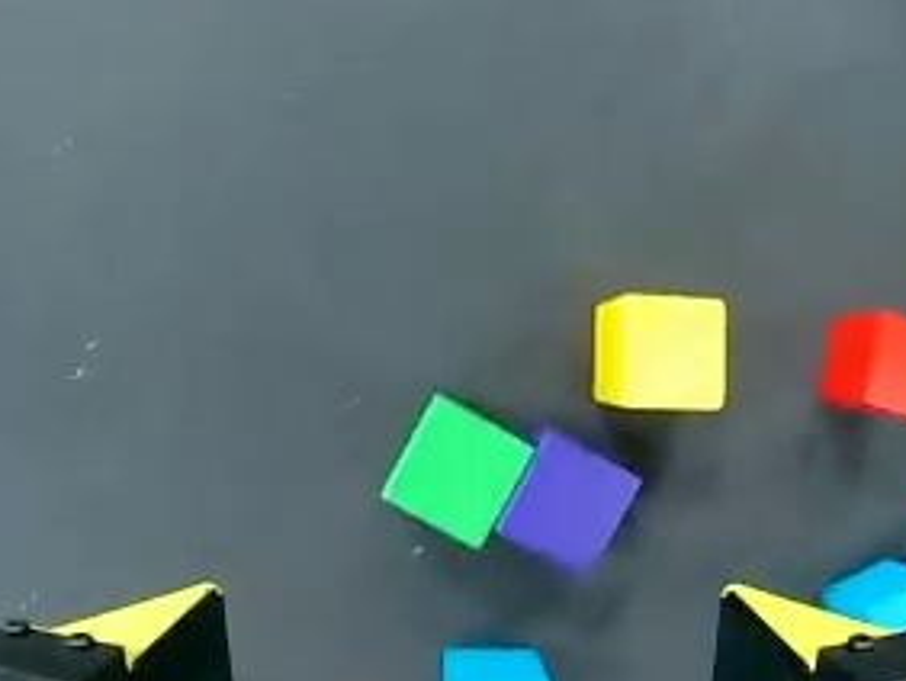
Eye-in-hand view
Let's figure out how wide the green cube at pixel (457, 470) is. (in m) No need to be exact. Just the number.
0.03
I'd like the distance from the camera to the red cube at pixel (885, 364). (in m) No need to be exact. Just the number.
0.18
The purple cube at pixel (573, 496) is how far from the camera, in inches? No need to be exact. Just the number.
7
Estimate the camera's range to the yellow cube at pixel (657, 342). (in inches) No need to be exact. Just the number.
7
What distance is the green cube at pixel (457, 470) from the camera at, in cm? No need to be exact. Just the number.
17
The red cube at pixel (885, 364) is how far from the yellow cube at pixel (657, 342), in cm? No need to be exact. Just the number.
8
